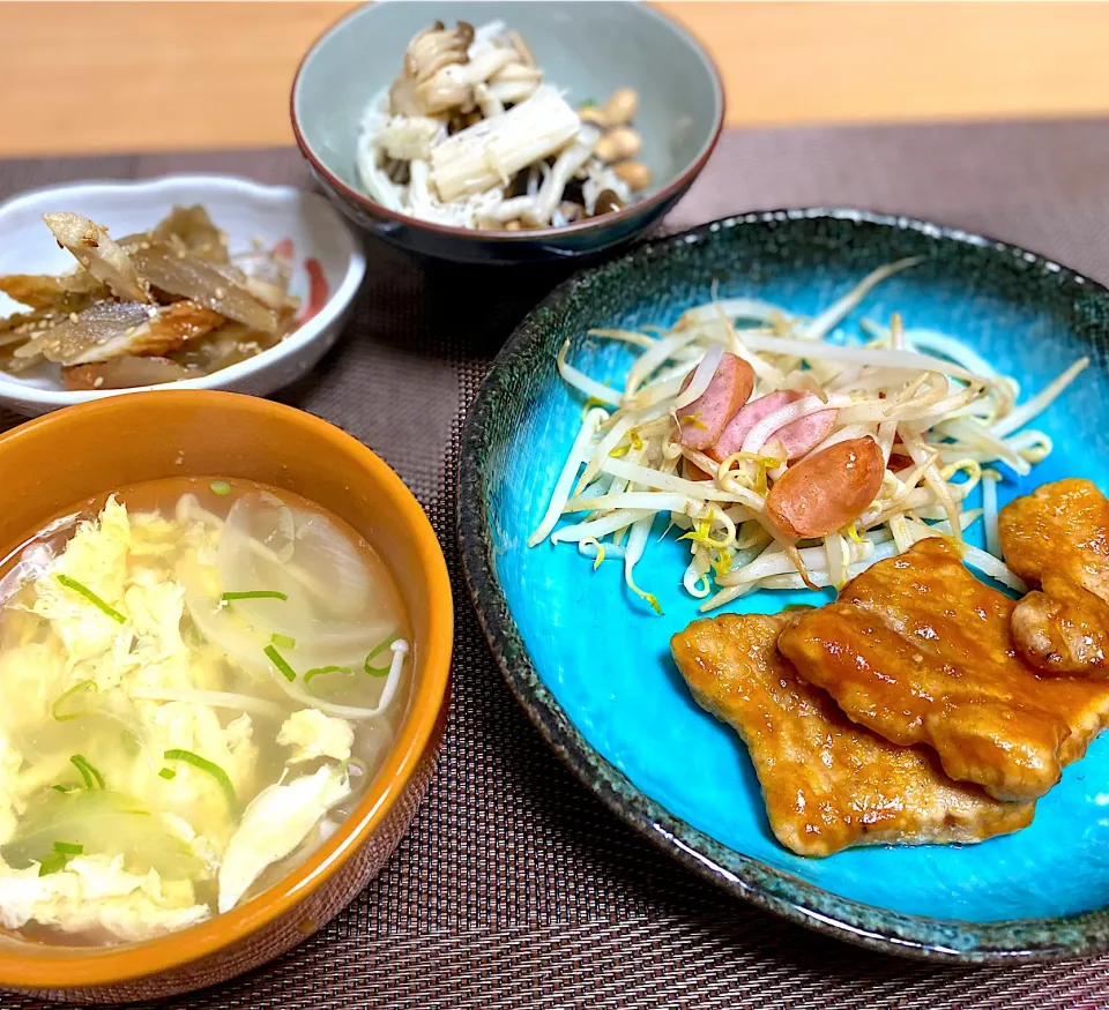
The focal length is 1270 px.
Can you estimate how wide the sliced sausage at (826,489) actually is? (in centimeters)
2.0 cm
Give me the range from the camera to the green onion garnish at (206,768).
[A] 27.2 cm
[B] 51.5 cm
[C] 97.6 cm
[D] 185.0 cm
A
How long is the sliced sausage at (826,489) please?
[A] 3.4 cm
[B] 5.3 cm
A
